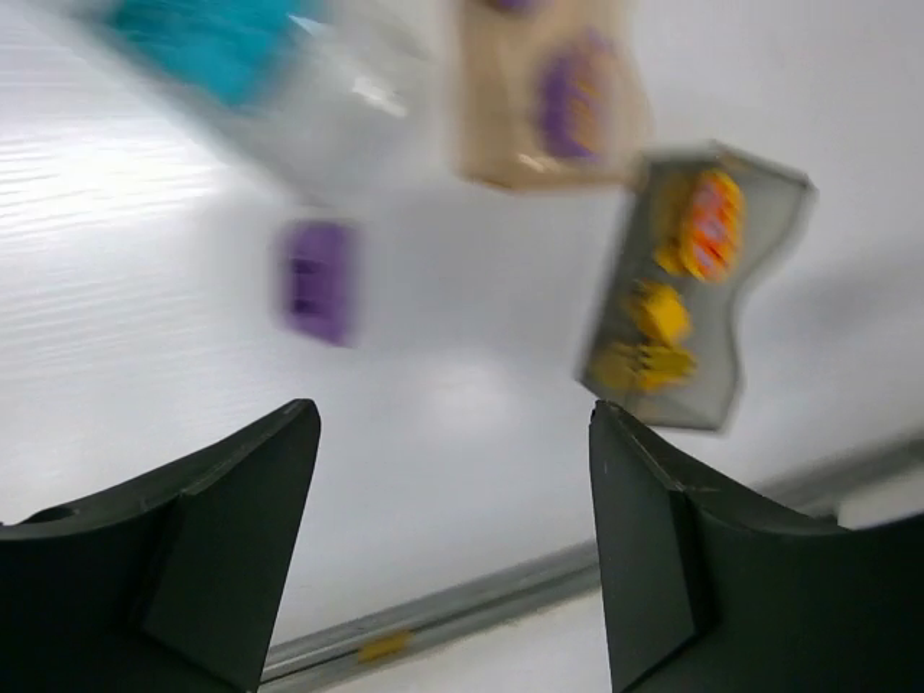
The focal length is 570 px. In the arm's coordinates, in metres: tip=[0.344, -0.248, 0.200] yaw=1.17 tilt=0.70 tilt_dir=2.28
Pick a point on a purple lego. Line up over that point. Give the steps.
Purple lego: at (319, 251)
Spot straight below the gripper: (337, 297)
Error right in the image ≈ -0.009 m
Error up in the image ≈ 0.026 m
Image right, in the arm's axes = (cos(yaw), sin(yaw)) = (cos(1.17), sin(1.17)) = (0.390, 0.921)
Image up, in the arm's axes = (-sin(yaw), cos(yaw)) = (-0.921, 0.390)
Move = error right * image right + error up * image up = -0.009 * (0.390, 0.921) + 0.026 * (-0.921, 0.390) = (-0.027, 0.002) m
Goal = tip + move = (0.344, -0.248) + (-0.027, 0.002) = (0.317, -0.246) m
Distance to move = sqrt((-0.027)^2 + 0.002^2) = 0.027 m
Lined up already (within 0.02 m)? 0.027 >= 0.02, so no
